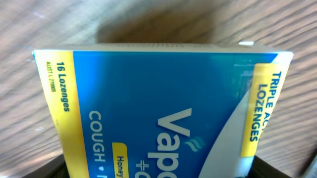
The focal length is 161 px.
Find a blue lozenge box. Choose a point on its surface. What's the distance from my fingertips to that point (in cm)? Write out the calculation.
Where the fingertips would meet: at (156, 147), depth ≈ 9.5 cm
Blue lozenge box: at (158, 114), depth ≈ 5.5 cm
Ahead = object depth - fingertip depth = 5.5 - 9.5 = -4.0 cm
Right of the fingertips ≈ 0.1 cm
Down from the fingertips ≈ -2.6 cm
Distance = √(ahead² + right² + down²) = √((-4.0)² + 0.1² + (-2.6)²) = 4.8 cm
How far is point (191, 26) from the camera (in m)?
0.094
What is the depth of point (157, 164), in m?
0.061
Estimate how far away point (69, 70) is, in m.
0.052
